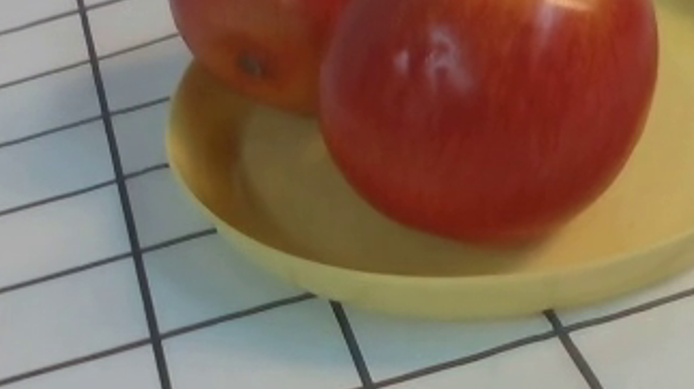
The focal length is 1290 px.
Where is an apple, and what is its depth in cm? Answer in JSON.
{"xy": [488, 82], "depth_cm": 28.9}
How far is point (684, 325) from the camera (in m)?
0.307
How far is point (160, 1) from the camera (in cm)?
47.8
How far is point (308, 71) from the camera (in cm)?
34.9
